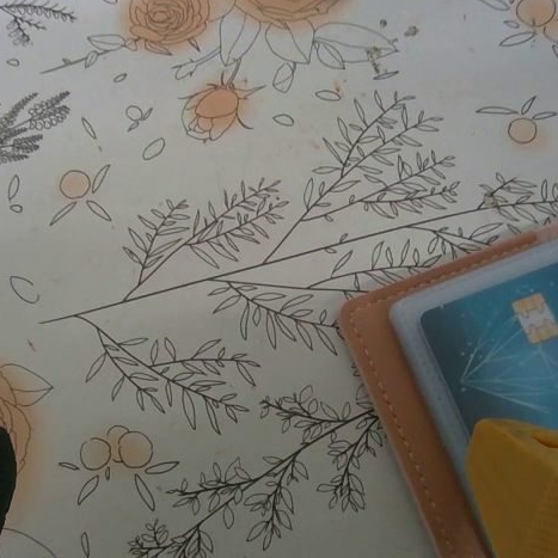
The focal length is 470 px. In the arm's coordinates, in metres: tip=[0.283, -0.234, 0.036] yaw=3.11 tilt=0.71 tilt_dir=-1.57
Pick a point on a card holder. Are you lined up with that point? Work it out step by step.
Card holder: pixel (375, 348)
Where the gripper would land if it went straight down: (242, 435)
Error right in the picture ≈ 0.035 m
Error up in the picture ≈ 0.022 m
Picture right, in the arm's axes = (cos(yaw), sin(yaw)) = (cos(3.11), sin(3.11)) = (-1.000, 0.032)
Picture up, in the arm's axes = (-sin(yaw), cos(yaw)) = (-0.032, -1.000)
Move = error right · picture right + error up · picture up = 0.035 · (-1.000, 0.032) + 0.022 · (-0.032, -1.000) = (-0.036, -0.021) m
Goal = tip + move = (0.283, -0.234) + (-0.036, -0.021) = (0.247, -0.255) m
Distance to move = √((-0.036)² + (-0.021)²) = 0.042 m
Lined up (within 0.02 m)? 0.042 ≥ 0.02, so no
